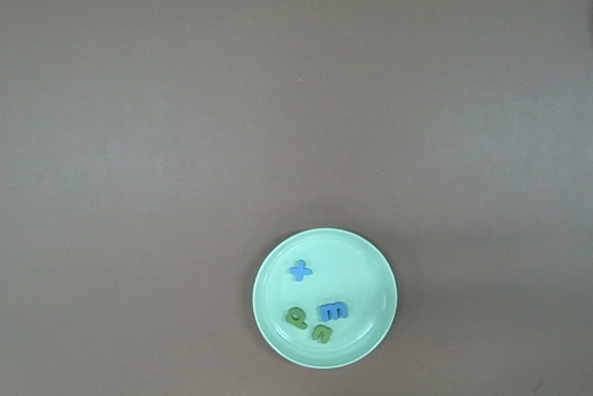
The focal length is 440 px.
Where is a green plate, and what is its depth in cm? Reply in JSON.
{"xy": [325, 289], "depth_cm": 63.1}
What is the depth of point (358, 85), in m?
0.59
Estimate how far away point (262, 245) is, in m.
0.63
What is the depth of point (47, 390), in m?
0.66
